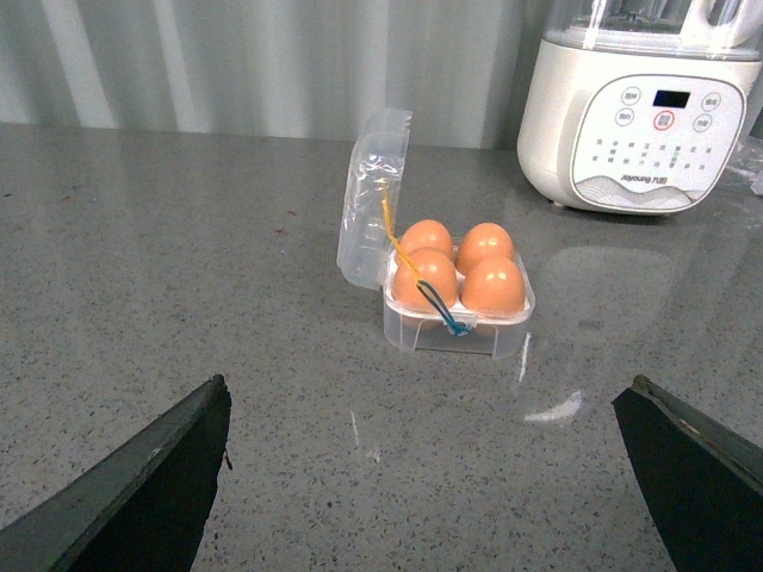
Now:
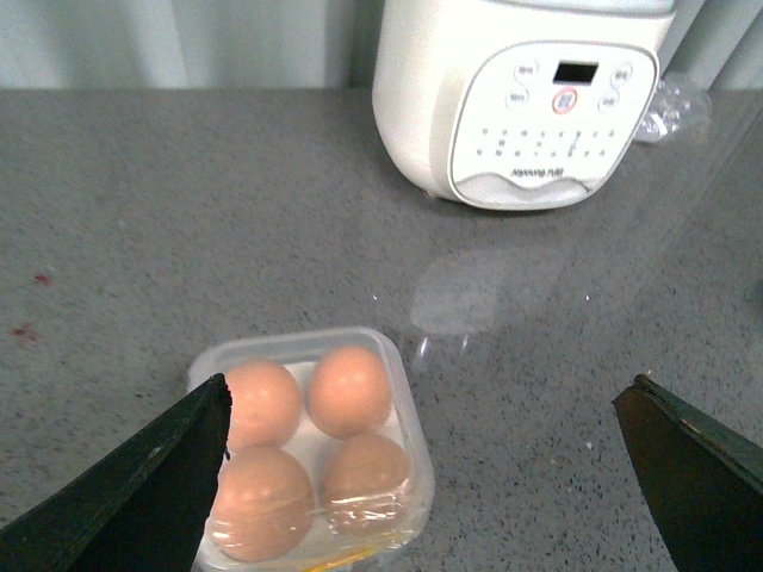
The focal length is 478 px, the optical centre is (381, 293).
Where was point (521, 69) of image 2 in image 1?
[627, 95]
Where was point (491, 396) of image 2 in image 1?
[588, 303]
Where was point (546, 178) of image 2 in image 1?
[652, 184]
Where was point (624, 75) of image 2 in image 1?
[714, 102]
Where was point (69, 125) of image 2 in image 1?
[308, 154]
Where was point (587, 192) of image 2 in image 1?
[690, 202]
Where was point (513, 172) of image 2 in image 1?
[623, 177]
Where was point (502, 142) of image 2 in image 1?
[613, 151]
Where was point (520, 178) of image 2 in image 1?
[629, 182]
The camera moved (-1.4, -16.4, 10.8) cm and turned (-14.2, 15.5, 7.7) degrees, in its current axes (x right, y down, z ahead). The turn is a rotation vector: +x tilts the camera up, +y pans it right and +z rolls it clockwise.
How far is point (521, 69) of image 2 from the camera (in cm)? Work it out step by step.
Match in image 1: (627, 95)
Lens distortion: small
With the camera's turn undone = (627, 95) rotated by (14.2, -15.5, -7.7) degrees = (467, -61)
Shift in y = -61 - 69 = -130 px
Pixels from centre = -61 - 293 = -354 px
Depth = (focal length * move down - pixels from centre * move ahead) / shift = (478 * (-16.4) - (-354) * 10.8) / (-130) = (-7839.2 - (-3823.2)) / (-130) = -4016 / (-130) = 30.9 cm
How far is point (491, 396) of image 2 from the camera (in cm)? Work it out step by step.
Match in image 1: (588, 303)
Lens distortion: small
With the camera's turn undone = (588, 303) rotated by (14.2, -15.5, -7.7) degrees = (443, 168)
Shift in y = 168 - 396 = -228 px
Pixels from centre = 168 - 293 = -125 px
Depth = (focal length * move down - pixels from centre * move ahead) / shift = (478 * (-16.4) - (-125) * 10.8) / (-228) = (-7839.2 - (-1350)) / (-228) = -6489.2 / (-228) = 28.5 cm
